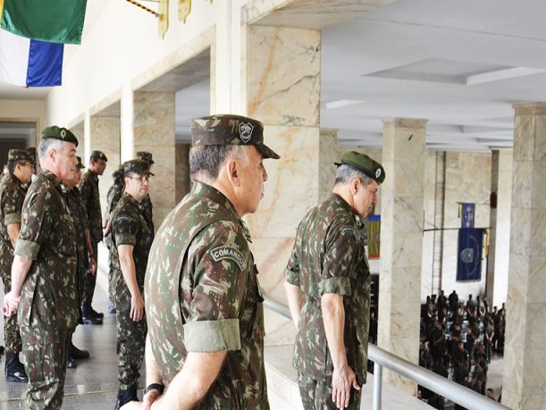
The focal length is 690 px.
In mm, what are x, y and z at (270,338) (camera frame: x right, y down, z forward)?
(-21, 1034, 5250)

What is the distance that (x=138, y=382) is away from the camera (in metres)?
4.93

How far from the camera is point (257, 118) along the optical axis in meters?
5.14

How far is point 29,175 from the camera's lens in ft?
18.8

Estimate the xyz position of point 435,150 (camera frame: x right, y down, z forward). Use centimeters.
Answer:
(570, -189, 2447)

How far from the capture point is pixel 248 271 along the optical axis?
6.68 ft

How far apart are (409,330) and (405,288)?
0.80 metres

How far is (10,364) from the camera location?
18.5ft

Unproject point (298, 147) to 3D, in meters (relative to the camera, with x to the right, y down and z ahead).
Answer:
(0.19, -0.42, 5.21)

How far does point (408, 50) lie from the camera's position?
706 centimetres

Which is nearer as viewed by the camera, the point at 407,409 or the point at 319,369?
the point at 319,369

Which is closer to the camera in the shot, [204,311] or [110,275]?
[204,311]

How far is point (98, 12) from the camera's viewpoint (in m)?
12.6

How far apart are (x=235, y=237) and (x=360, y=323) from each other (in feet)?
4.11

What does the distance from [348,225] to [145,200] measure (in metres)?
2.70

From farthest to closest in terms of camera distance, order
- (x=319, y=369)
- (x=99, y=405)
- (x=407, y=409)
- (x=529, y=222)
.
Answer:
(x=529, y=222) → (x=99, y=405) → (x=407, y=409) → (x=319, y=369)

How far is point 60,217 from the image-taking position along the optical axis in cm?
369

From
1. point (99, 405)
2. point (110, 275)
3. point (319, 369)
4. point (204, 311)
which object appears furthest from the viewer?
point (110, 275)

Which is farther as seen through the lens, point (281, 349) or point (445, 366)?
point (445, 366)

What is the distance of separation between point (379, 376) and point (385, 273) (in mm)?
9658

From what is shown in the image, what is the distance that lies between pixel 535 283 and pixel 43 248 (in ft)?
27.7

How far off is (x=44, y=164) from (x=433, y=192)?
22.0 metres

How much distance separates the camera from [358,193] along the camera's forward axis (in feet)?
10.1
